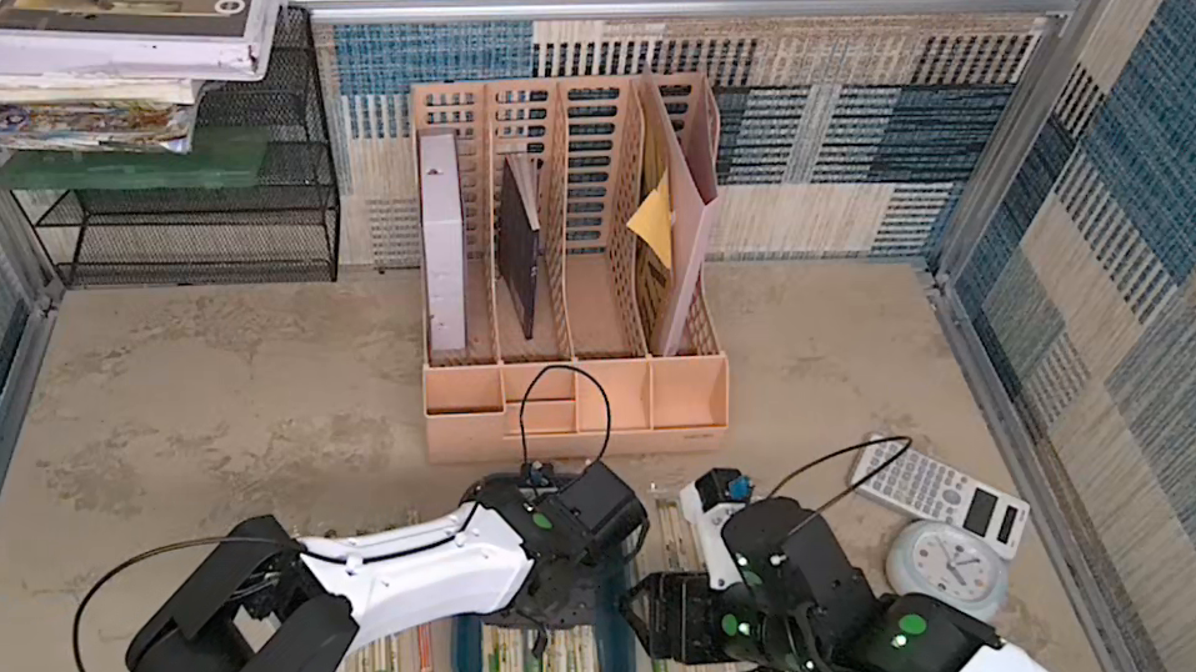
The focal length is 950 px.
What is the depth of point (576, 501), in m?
0.75
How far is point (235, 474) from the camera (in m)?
1.05
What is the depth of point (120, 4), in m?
0.85
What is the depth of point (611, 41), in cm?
103.4
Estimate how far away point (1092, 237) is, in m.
0.99
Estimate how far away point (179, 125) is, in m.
0.82
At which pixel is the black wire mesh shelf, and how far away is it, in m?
(285, 230), 1.221 m
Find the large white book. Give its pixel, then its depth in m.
(138, 8), 0.850 m
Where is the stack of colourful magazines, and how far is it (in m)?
(65, 113), 0.843 m
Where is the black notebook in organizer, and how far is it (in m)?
(519, 229), 1.036 m
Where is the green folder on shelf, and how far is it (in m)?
(205, 166), 0.964 m
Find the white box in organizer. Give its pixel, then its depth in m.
(440, 156), 1.058 m
